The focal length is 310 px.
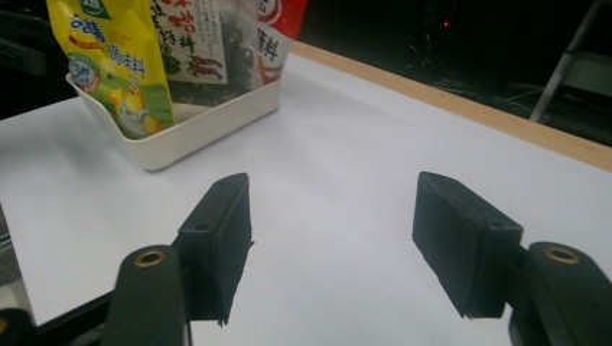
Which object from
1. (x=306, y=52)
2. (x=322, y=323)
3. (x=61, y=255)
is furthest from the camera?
(x=306, y=52)

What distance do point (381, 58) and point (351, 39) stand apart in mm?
203

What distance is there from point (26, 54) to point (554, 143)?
628 mm

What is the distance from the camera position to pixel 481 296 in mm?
71

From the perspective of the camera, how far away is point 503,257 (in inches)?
2.66

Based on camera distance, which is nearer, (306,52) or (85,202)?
(85,202)

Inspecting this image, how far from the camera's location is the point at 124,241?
11.56 inches

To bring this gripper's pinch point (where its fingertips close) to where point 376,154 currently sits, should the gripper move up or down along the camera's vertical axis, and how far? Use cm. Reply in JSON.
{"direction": "up", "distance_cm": 2.8}

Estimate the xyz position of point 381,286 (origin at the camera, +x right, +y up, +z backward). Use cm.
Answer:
(6.2, -9.2, -25.3)

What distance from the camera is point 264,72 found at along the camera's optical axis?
420mm

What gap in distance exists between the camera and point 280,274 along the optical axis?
0.865 feet

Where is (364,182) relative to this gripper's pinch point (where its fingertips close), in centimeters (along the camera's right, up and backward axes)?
(5.6, -0.4, -23.3)

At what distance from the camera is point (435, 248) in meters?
0.086

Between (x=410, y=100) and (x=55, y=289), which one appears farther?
(x=410, y=100)

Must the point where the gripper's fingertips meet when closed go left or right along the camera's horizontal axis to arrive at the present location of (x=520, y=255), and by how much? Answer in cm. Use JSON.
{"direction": "right", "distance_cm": 3.8}

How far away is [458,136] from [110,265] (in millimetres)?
413

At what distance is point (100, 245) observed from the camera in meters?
0.290

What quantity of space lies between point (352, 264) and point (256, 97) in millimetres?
254

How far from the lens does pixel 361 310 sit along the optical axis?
0.781 feet

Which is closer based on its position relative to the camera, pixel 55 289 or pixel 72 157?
pixel 55 289

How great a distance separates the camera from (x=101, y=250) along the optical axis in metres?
0.286

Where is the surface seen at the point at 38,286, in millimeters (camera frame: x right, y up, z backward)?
(-223, -95, -260)

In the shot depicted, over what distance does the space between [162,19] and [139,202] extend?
20.0cm

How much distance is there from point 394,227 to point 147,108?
0.924ft

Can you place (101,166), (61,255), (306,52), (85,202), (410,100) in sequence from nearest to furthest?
(61,255), (85,202), (101,166), (410,100), (306,52)

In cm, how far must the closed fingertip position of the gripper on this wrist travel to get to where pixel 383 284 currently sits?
17.3

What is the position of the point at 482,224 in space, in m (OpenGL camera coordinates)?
(0.038, -0.011, -0.068)
